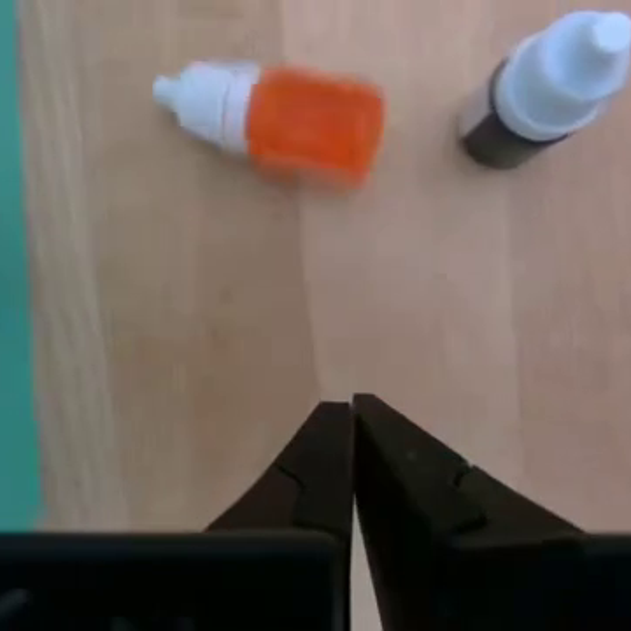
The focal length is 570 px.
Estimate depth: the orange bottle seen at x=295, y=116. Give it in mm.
About 116 mm.
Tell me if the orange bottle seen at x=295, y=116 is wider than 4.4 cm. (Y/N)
N
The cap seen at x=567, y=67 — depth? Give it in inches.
Somewhere near 3.4 in.
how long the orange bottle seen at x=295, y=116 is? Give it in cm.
Around 5.2 cm long.
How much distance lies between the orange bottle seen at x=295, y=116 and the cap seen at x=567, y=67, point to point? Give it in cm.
It's about 5.1 cm.
